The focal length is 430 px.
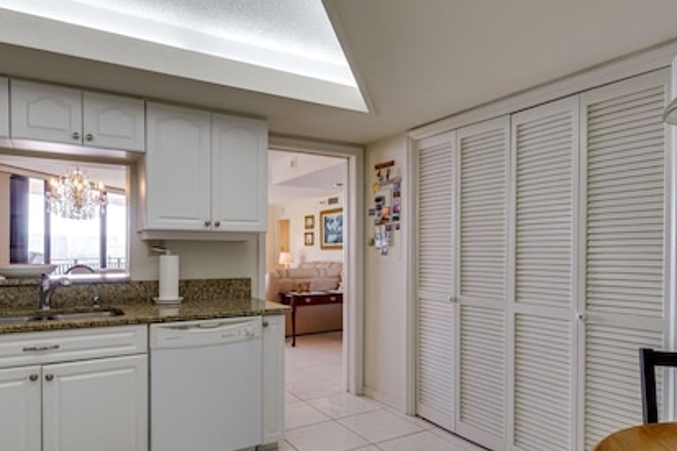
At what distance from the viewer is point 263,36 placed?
242cm

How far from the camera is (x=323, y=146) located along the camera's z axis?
360cm

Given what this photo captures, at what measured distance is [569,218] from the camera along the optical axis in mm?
2379

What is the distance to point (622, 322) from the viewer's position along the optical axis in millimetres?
2150

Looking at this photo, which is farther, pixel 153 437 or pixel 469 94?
pixel 469 94

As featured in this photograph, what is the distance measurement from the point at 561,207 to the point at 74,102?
2679 millimetres

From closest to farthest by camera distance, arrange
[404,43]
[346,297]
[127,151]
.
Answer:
[404,43] < [127,151] < [346,297]

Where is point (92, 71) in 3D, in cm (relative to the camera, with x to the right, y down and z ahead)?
(-123, -76, 210)

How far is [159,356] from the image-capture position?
2.19 metres

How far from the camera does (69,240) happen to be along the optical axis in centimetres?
265

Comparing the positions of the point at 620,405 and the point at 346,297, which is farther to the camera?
the point at 346,297

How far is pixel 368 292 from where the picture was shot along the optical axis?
12.2 ft

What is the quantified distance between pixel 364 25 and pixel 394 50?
9.7 inches

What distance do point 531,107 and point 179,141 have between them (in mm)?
2064

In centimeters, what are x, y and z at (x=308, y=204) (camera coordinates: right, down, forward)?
(-69, -45, 956)

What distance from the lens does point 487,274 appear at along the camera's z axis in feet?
9.14

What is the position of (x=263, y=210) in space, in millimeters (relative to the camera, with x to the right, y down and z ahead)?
(-516, -93, 2871)

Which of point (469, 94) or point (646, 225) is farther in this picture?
point (469, 94)

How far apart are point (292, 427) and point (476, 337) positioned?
4.62 feet

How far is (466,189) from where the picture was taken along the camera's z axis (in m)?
2.95

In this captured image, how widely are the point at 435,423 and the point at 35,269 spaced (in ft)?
9.09

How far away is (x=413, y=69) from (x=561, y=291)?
1.41 metres

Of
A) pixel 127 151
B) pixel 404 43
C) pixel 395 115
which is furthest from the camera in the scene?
pixel 395 115
